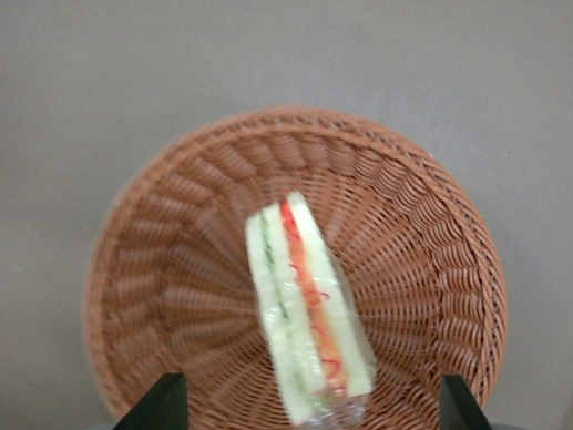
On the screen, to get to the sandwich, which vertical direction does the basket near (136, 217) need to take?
down
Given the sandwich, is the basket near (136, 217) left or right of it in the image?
left
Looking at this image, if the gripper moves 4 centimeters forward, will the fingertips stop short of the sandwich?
Yes
